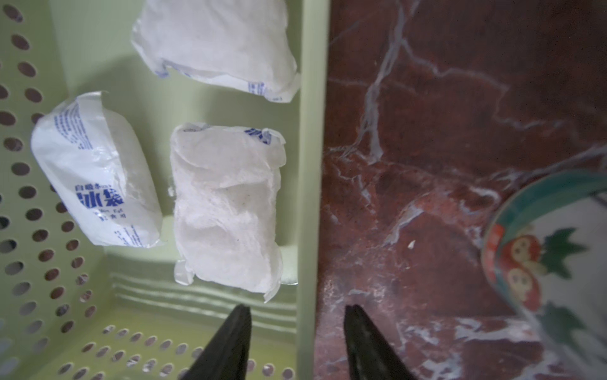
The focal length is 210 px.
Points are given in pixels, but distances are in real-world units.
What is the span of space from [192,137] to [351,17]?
106 millimetres

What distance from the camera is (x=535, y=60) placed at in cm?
10.4

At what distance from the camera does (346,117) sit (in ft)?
0.419

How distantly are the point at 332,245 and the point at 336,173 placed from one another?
47mm

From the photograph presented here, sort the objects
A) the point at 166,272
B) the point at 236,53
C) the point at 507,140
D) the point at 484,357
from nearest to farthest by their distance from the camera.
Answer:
the point at 236,53
the point at 507,140
the point at 484,357
the point at 166,272

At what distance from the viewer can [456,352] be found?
148 millimetres

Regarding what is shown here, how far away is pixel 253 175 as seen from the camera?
10.9cm

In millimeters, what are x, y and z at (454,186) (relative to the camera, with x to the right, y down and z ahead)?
(92, -3, 124)

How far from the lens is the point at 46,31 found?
5.85 inches

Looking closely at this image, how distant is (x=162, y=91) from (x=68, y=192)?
83 millimetres

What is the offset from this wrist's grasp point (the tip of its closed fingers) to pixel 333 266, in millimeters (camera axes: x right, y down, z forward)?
(26, -1, 57)

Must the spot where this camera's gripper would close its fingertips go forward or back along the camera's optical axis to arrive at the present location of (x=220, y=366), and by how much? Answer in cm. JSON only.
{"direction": "back", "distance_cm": 3.2}

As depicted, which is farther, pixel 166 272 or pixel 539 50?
pixel 166 272

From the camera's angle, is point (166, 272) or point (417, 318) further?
point (166, 272)

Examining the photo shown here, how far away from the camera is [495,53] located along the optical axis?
0.107m

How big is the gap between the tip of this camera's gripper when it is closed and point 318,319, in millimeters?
84

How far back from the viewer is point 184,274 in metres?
0.143

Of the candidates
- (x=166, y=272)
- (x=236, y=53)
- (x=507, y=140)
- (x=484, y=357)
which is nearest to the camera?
(x=236, y=53)

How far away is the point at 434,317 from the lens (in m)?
0.146

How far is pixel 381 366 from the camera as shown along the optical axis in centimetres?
6.2

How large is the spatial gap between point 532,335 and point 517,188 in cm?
9.2

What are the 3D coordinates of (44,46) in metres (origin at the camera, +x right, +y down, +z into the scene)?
(-0.175, -0.094, 0.148)

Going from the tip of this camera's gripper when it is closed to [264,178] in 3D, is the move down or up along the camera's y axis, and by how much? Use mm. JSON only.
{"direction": "up", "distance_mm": 57}

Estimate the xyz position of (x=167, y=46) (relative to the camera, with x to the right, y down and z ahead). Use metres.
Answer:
(-0.055, -0.058, 0.090)

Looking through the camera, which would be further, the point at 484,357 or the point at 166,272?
the point at 166,272

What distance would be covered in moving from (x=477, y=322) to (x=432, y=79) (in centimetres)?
14.7

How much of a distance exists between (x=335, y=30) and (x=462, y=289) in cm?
16.7
